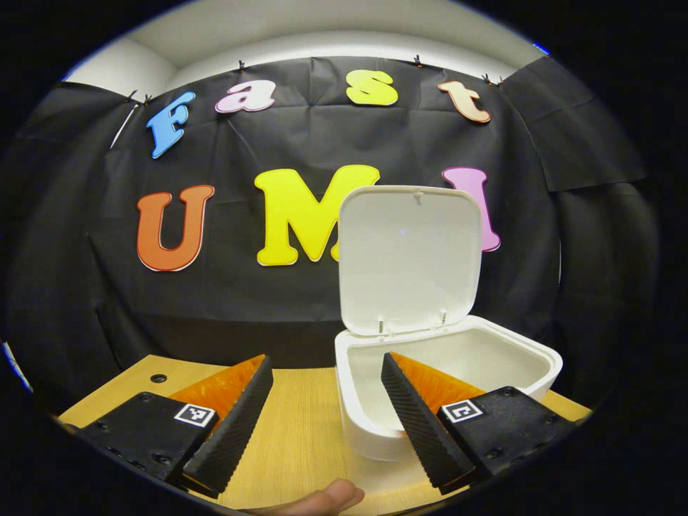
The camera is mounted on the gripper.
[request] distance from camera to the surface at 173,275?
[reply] 50.0 cm
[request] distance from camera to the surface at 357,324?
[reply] 24.7 cm
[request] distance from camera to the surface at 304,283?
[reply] 55.5 cm
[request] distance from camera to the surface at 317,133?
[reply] 58.3 cm
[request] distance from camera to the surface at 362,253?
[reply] 23.9 cm
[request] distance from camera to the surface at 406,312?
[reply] 25.2 cm
